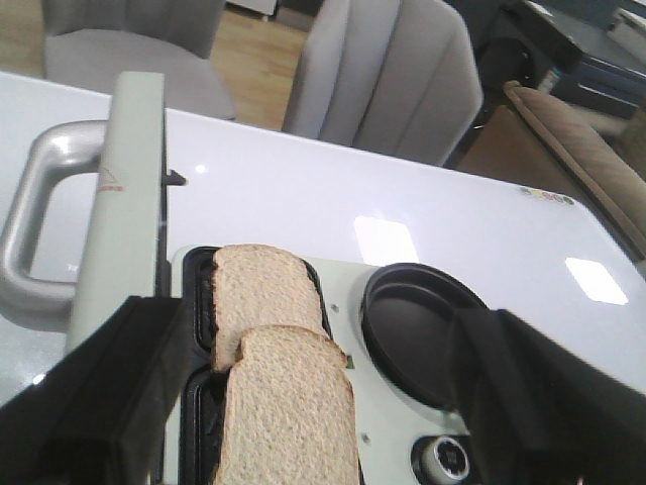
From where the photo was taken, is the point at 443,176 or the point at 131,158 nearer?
the point at 131,158

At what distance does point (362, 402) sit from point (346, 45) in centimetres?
97.4

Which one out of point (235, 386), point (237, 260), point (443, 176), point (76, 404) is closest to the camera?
point (76, 404)

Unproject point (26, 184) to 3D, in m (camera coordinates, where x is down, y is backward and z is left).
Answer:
(-0.018, -0.255, 0.152)

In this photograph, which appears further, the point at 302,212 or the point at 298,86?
the point at 298,86

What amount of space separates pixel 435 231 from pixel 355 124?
0.657 meters

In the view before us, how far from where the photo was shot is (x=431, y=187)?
855 mm

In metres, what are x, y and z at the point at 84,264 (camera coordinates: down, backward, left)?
(0.019, -0.216, 0.104)

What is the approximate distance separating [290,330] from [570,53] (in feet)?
6.287

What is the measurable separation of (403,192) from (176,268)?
0.452 m

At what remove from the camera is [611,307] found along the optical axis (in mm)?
795

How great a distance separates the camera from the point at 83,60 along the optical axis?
129.7 cm

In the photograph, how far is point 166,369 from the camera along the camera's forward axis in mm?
91

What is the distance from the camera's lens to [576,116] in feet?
5.533

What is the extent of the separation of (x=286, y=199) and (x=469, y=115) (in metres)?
0.751

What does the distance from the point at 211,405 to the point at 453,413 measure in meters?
0.220

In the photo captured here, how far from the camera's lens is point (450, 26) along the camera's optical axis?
49.01 inches

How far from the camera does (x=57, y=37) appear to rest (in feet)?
4.337

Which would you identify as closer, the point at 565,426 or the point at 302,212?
the point at 565,426

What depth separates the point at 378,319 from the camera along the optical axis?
0.505 meters

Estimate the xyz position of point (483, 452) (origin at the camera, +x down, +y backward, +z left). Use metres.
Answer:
(0.041, -0.088, -0.028)

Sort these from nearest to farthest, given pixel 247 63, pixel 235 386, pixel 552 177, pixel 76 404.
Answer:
pixel 76 404 < pixel 235 386 < pixel 552 177 < pixel 247 63

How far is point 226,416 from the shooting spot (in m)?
0.355
